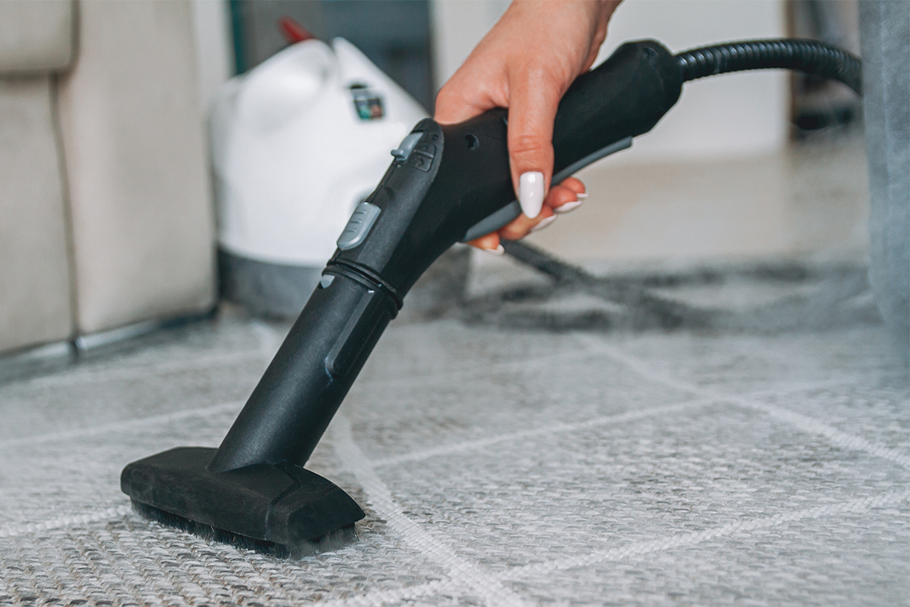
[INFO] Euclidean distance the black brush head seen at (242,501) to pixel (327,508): 4.4 cm
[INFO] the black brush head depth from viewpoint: 64.6 cm
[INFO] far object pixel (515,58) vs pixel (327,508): Pixel (515,58)
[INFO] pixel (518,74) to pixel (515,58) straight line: 1.2 cm
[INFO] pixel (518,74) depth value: 75.8 cm
